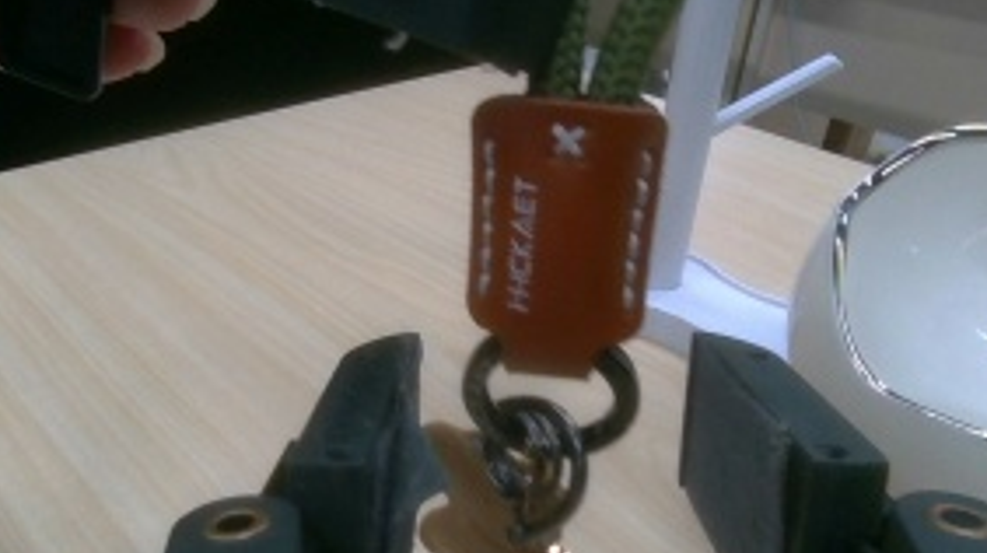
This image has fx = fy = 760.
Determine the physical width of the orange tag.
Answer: 0.02 m
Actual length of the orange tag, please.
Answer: 0.04 m
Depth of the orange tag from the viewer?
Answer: 0.09 m
